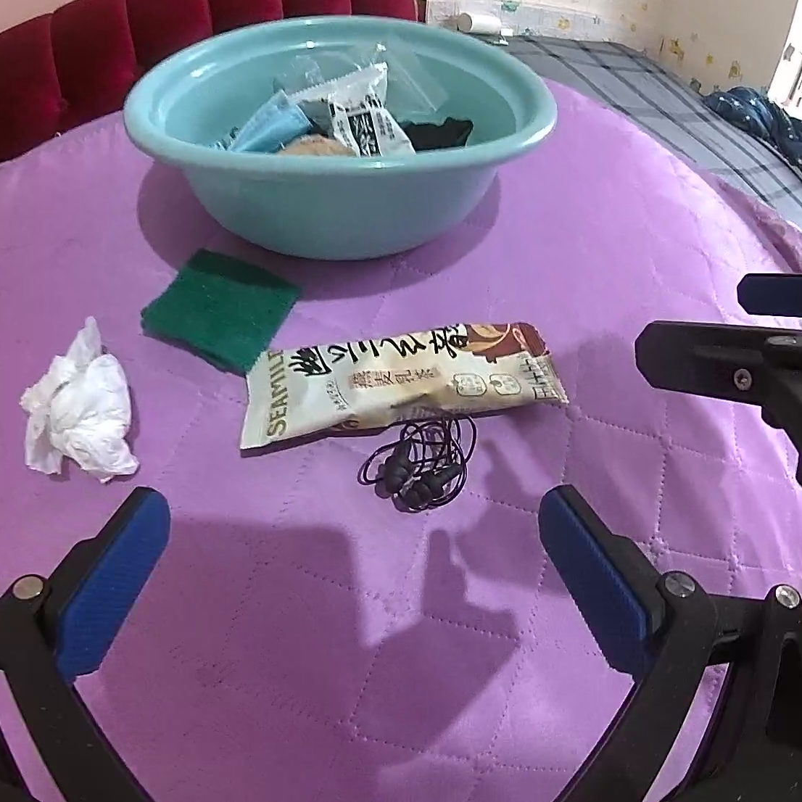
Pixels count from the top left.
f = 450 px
### After rotating the frame by 180°, which direction from the white snack packet at (452,369), left or right, would you look to find the white tissue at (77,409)?
A. right
B. left
A

### For someone facing the camera, would it be right to tell them the white snack packet at (452,369) is on their left compared to the white tissue?
A. yes
B. no
A

### Which direction of camera yaw, left or right, would bring the grey plaid cover at (613,75) closer to the middle of the image?
A. left
B. right
B

